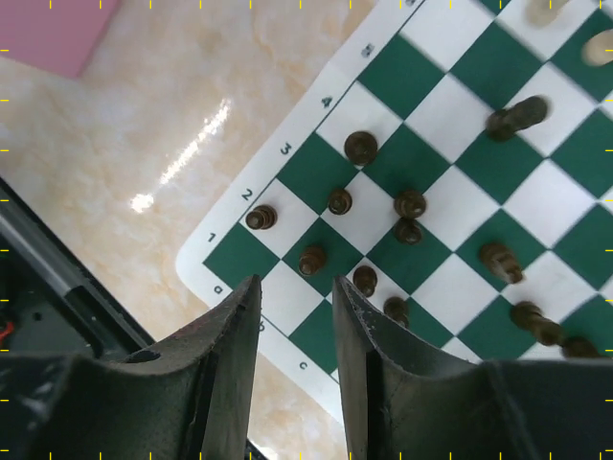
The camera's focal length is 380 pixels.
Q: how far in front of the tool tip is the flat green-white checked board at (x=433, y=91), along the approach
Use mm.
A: 119
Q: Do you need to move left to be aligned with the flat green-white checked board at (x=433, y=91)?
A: no
